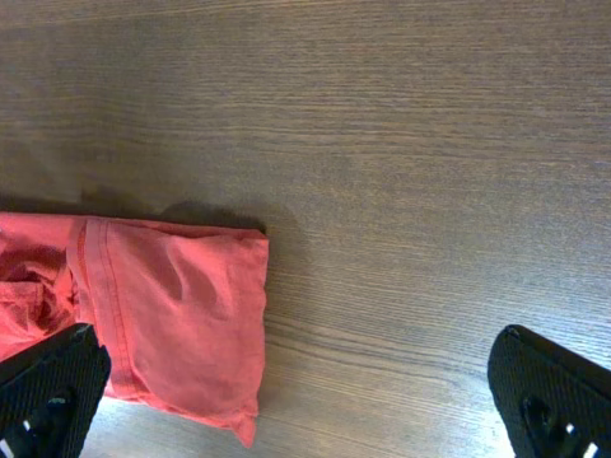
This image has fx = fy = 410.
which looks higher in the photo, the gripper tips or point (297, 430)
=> The gripper tips are higher in the photo.
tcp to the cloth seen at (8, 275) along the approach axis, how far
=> Around 10.5 in forward.
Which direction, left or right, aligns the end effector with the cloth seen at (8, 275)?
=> I'd say left.
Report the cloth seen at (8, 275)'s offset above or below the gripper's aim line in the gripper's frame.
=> Move 5.3 in down.
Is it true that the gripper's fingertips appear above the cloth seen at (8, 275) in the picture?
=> No.
